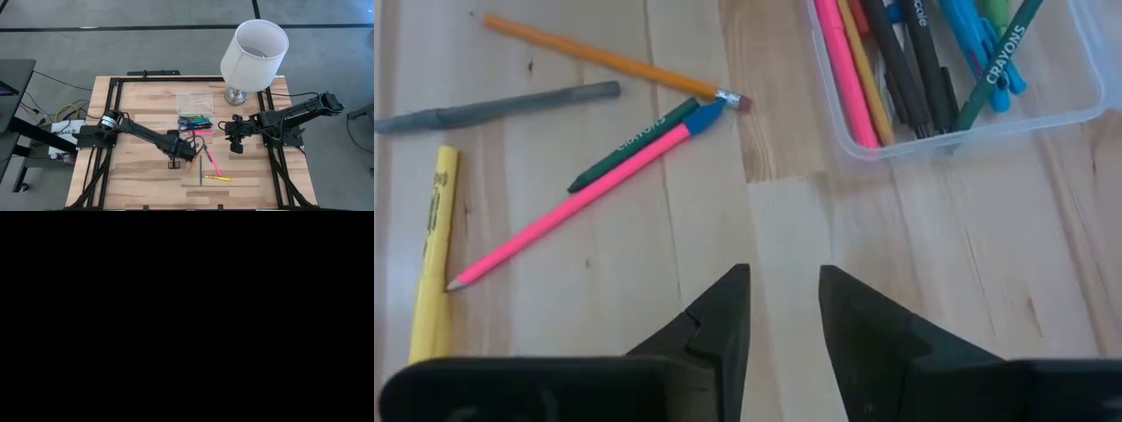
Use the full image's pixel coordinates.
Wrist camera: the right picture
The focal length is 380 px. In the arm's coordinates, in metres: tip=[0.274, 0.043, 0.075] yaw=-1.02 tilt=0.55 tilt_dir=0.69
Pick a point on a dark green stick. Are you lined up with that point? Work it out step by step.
Dark green stick: at (1001, 58)
Going straight down, the gripper lands at: (784, 281)
Error right in the picture ≈ 0.111 m
Error up in the picture ≈ 0.109 m
Picture right, in the arm's axes = (cos(yaw), sin(yaw)) = (cos(-1.02), sin(-1.02)) = (0.523, -0.852)
Picture up, in the arm's axes = (-sin(yaw), cos(yaw)) = (0.852, 0.523)
Move = error right × picture right + error up × picture up = 0.111 × (0.523, -0.852) + 0.109 × (0.852, 0.523) = (0.151, -0.038) m
New position = tip + move = (0.274, 0.043) + (0.151, -0.038) = (0.425, 0.005) m
Distance to move = √(0.151² + (-0.038)²) = 0.156 m
Lined up (within 0.02 m)? 0.156 ≥ 0.02, so no
